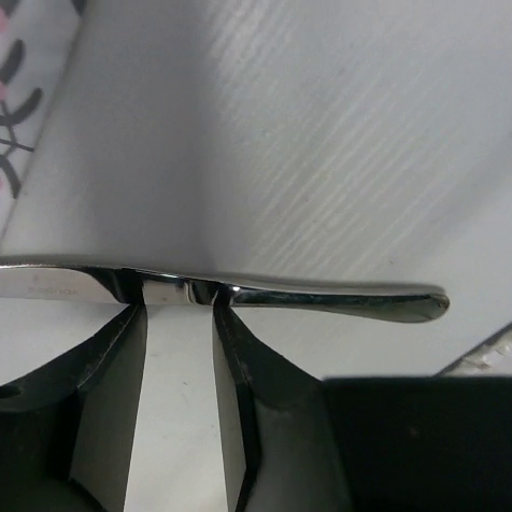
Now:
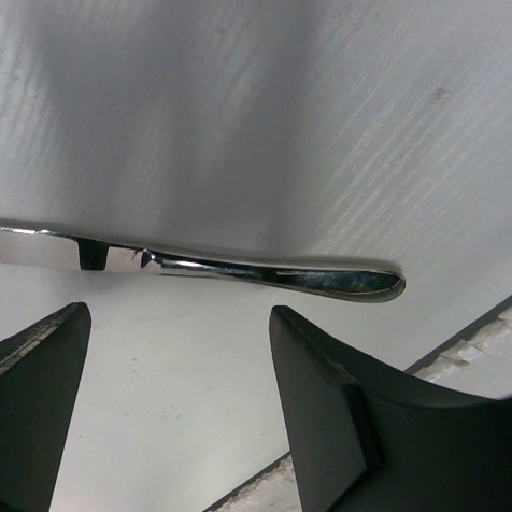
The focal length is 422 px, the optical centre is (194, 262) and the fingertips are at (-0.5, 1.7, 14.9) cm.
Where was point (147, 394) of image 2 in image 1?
[190, 416]
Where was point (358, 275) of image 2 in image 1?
[412, 299]
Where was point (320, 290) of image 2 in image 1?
[372, 313]
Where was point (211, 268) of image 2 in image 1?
[273, 297]
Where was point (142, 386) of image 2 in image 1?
[186, 409]
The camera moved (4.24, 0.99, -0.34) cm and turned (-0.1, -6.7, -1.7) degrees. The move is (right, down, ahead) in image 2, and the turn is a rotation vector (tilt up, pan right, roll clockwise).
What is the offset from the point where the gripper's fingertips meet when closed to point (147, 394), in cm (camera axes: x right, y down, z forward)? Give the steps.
Same point in image 1: (190, 416)
Lens distortion: small
Without the rotation = (190, 416) rotated by (0.1, 6.7, 1.7) degrees = (235, 416)
Parallax in x = 235 - 147 = 88 px
Pixels from centre = 235 - 194 = 41 px
Depth = (focal length * move right - pixels from centre * move ahead) / parallax = (422 * 4.24 - 41 * (-0.34)) / 88 = (1789.28 - (-13.94)) / 88 = 1803.22 / 88 = 20.5 cm
Right of the camera = (x - centre x) * depth / focal length = (147 - 194) * 20.5 / 422 = -2.3 cm
Down from the camera = (y - centre y) * depth / focal length = (394 - 262) * 20.5 / 422 = 6.4 cm
Offset = (right, down, depth) - fingertips = (-2.3, 6.4, 20.5) - (-0.5, 1.7, 14.9) = (-1.8, 4.7, 5.6) cm
Between the fingers? no
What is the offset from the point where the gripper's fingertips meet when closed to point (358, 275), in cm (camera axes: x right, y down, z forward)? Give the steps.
Same point in image 1: (412, 299)
Lens distortion: small
Without the rotation = (412, 299) rotated by (0.1, 6.7, 1.7) degrees = (477, 309)
Parallax in x = 477 - 358 = 119 px
Pixels from centre = 477 - 194 = 283 px
Depth = (focal length * move right - pixels from centre * move ahead) / parallax = (422 * 4.24 - 283 * (-0.34)) / 119 = (1789.28 - (-96.22)) / 119 = 1885.5 / 119 = 15.8 cm
Right of the camera = (x - centre x) * depth / focal length = (358 - 194) * 15.8 / 422 = 6.1 cm
Down from the camera = (y - centre y) * depth / focal length = (275 - 262) * 15.8 / 422 = 0.5 cm
Offset = (right, down, depth) - fingertips = (6.1, 0.5, 15.8) - (-0.5, 1.7, 14.9) = (6.6, -1.2, 0.9) cm
Between the fingers? no
